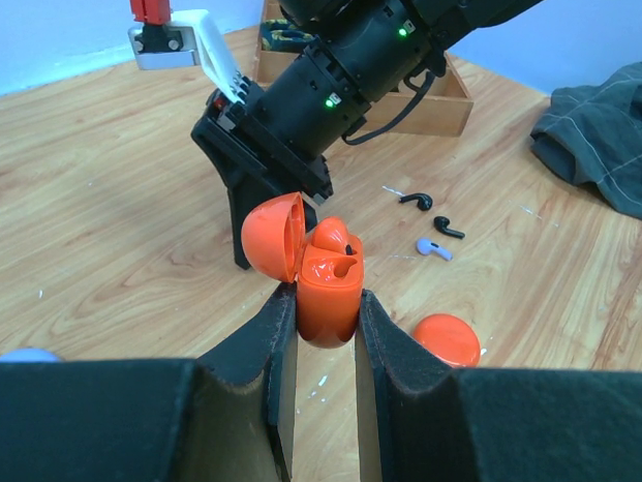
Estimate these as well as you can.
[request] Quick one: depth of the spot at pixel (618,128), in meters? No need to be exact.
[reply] 0.43
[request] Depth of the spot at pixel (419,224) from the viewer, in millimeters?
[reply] 391
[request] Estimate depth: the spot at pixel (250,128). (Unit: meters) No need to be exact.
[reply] 0.24
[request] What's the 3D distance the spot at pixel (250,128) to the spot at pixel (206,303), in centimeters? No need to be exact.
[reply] 14
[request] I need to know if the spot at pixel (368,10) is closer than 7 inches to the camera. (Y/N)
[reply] N
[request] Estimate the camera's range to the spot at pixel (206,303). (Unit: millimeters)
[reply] 310
